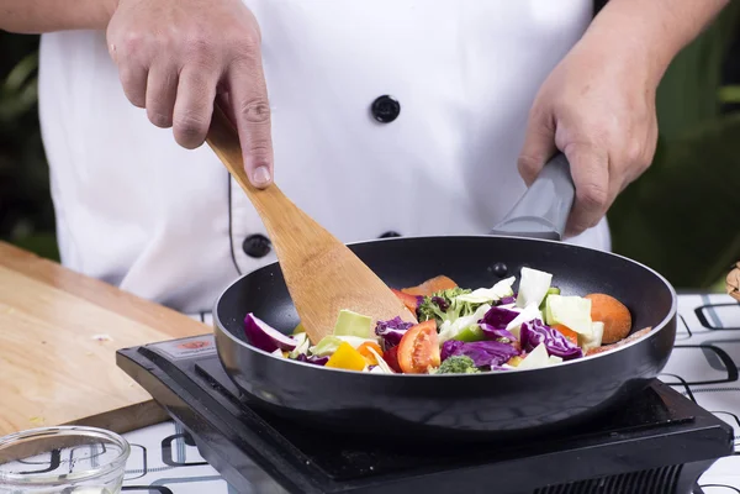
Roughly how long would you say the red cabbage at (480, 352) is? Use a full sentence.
Physically, the red cabbage at (480, 352) is about 4.5 cm in length.

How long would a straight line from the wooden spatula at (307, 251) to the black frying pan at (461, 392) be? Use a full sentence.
The estimated distance from the black frying pan at (461, 392) to the wooden spatula at (307, 251) is 23.6 cm.

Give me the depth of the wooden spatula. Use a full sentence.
In this image, the depth of the wooden spatula is roughly 105.1 cm.

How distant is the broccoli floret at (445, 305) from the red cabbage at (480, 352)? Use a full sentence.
Taking depth into account, the red cabbage at (480, 352) and the broccoli floret at (445, 305) are 9.7 cm apart.

